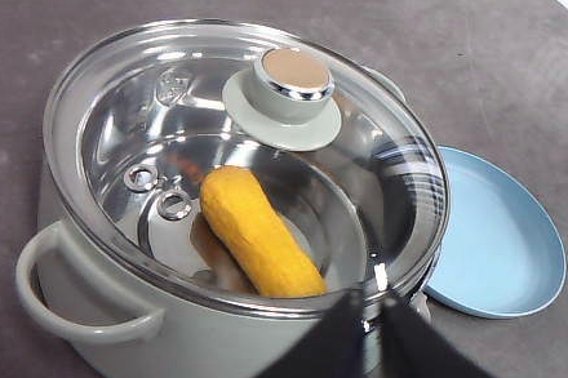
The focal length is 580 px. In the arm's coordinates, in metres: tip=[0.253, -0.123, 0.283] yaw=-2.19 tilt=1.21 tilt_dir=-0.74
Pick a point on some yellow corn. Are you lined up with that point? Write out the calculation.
Yellow corn: pixel (261, 232)
Spot straight below the gripper: below the image
Error right in the image ≈ -0.015 m
Error up in the image ≈ 0.175 m
Image right, in the arm's axes = (cos(yaw), sin(yaw)) = (cos(-2.19), sin(-2.19)) = (-0.580, -0.814)
Image up, in the arm's axes = (-sin(yaw), cos(yaw)) = (0.814, -0.580)
Move = error right × image right + error up × image up = -0.015 × (-0.580, -0.814) + 0.175 × (0.814, -0.580) = (0.151, -0.089) m
New position = tip + move = (0.253, -0.123) + (0.151, -0.089) = (0.404, -0.212) m
Distance to move = √(0.151² + (-0.089)²) = 0.175 m
Lined up (within 0.02 m)? 0.175 ≥ 0.02, so no
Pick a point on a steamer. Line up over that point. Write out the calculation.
Steamer: pixel (209, 247)
Spot straight below the gripper: below the image
Error right in the image ≈ -0.045 m
Error up in the image ≈ 0.189 m
Image right, in the arm's axes = (cos(yaw), sin(yaw)) = (cos(-2.19), sin(-2.19)) = (-0.580, -0.814)
Image up, in the arm's axes = (-sin(yaw), cos(yaw)) = (0.814, -0.580)
Move = error right × image right + error up × image up = -0.045 × (-0.580, -0.814) + 0.189 × (0.814, -0.580) = (0.180, -0.073) m
New position = tip + move = (0.253, -0.123) + (0.180, -0.073) = (0.433, -0.196) m
Distance to move = √(0.180² + (-0.073)²) = 0.194 m
Lined up before the move (within 0.02 m)? 0.194 ≥ 0.02, so no
